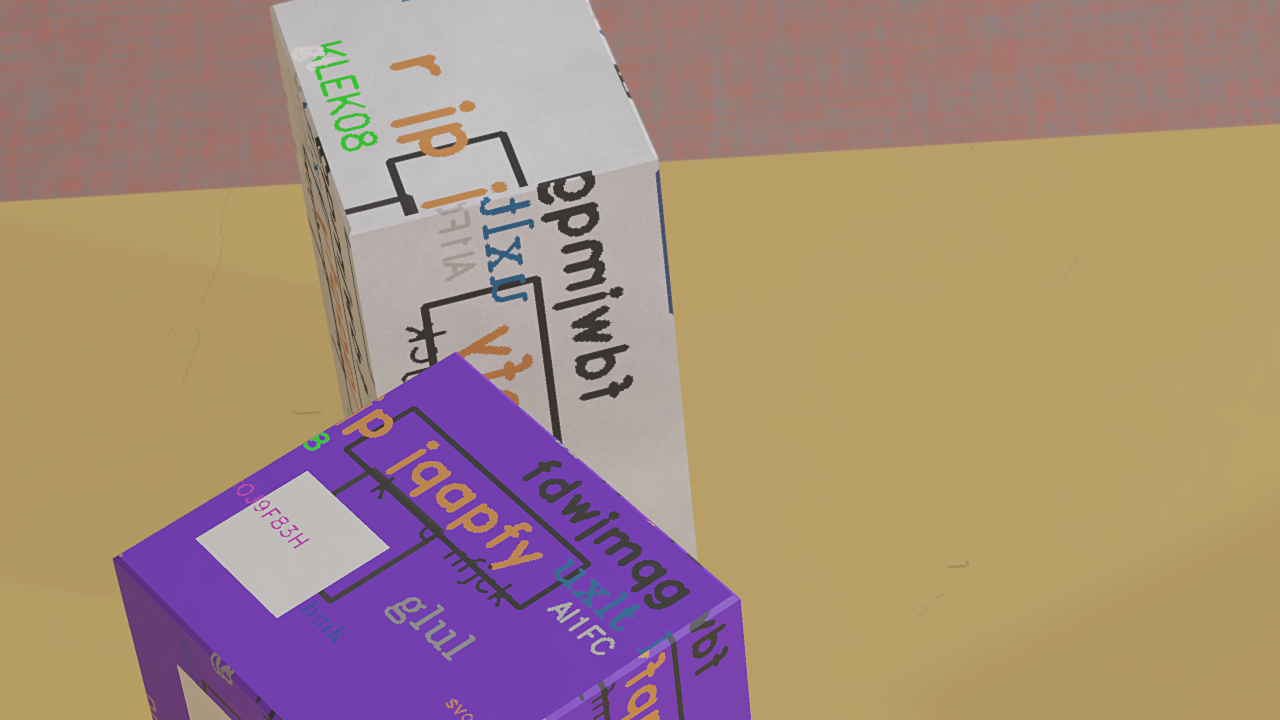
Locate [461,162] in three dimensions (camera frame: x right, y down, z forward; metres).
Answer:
(-0.036, -0.039, 0.793)

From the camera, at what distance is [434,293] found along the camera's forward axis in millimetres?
798

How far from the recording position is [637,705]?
587 mm

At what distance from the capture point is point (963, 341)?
3.025 feet

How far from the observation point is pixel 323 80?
814 millimetres

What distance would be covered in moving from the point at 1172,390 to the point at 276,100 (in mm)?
1415

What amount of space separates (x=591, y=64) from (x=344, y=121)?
0.052 metres

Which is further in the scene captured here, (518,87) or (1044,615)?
(1044,615)

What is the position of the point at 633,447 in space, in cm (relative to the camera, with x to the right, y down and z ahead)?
(-0.1, 1.9, 84.4)

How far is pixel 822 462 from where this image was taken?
0.898m

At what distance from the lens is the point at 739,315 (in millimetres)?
934

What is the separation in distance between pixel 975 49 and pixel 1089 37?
65 mm

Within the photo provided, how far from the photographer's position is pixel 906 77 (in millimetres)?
2246

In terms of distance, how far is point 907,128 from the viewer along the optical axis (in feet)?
7.268

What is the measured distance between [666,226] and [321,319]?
86mm

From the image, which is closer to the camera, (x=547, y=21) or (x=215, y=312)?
(x=547, y=21)
